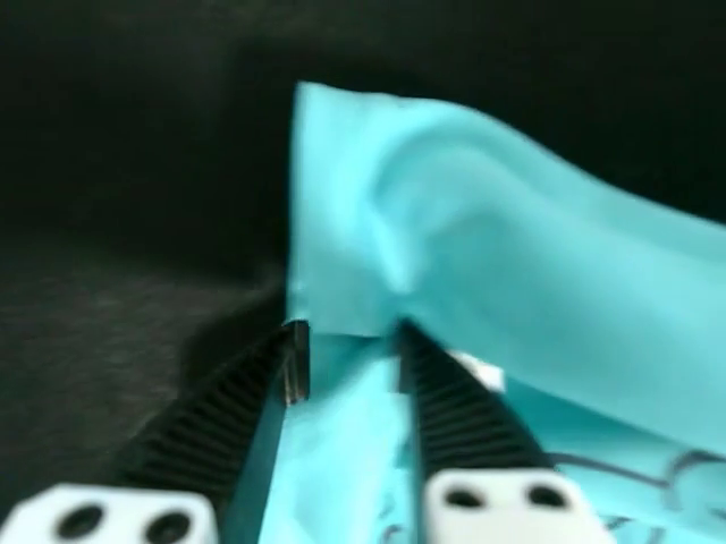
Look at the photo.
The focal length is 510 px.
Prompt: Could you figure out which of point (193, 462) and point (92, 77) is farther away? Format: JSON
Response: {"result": "point (92, 77)"}

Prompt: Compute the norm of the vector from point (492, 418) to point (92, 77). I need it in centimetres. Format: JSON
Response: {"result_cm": 11.9}

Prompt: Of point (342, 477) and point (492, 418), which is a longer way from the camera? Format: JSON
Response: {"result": "point (342, 477)"}

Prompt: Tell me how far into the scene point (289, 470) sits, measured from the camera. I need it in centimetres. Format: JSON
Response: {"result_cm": 13.7}

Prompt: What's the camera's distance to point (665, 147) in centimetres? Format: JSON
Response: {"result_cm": 12.0}

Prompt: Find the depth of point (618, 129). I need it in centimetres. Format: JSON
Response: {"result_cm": 12.0}

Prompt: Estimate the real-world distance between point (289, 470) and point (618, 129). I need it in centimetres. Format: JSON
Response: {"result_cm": 11.8}

